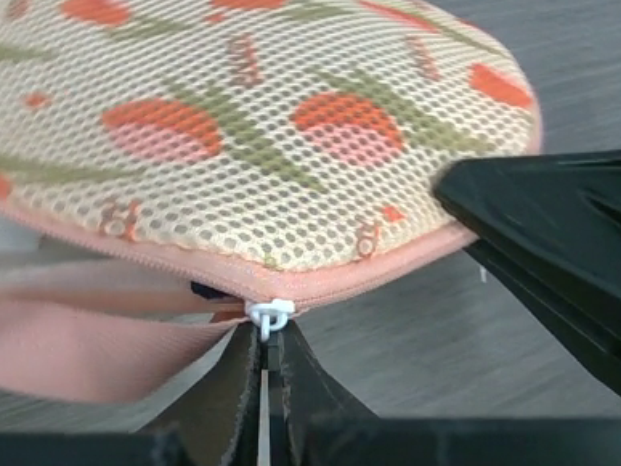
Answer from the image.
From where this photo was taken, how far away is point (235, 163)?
Around 14.4 cm
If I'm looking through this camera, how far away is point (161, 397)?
Around 24.7 cm
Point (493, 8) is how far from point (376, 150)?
Around 22.1 cm
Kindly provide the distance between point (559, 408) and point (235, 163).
Around 24.3 cm
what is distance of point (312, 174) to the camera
Around 14.8 cm
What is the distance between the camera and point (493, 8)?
Around 33.9 cm
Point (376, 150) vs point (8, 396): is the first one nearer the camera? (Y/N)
Y
